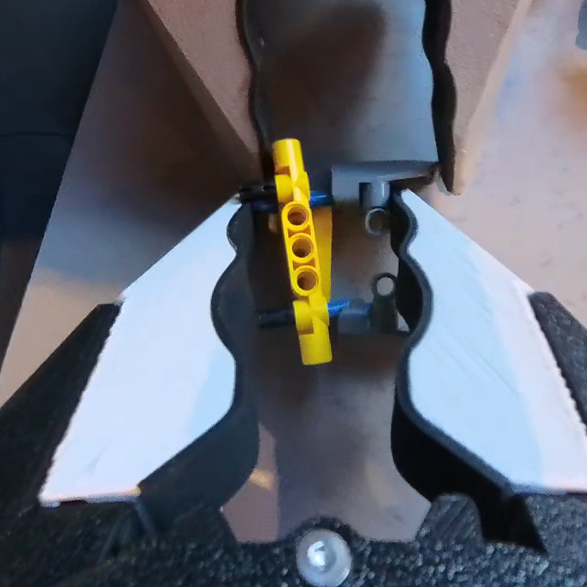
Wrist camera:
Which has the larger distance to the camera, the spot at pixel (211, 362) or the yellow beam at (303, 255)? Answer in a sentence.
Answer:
Of the pair the spot at pixel (211, 362) and the yellow beam at (303, 255), the one farther out is the yellow beam at (303, 255).
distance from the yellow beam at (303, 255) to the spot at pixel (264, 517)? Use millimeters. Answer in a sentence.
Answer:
The spot at pixel (264, 517) lies at a distance from the yellow beam at (303, 255) of about 82 mm.
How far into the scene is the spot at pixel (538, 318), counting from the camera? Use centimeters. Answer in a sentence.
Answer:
The estimated depth of the spot at pixel (538, 318) from the camera is 8.7 cm.
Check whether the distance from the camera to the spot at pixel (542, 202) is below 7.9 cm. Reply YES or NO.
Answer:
NO
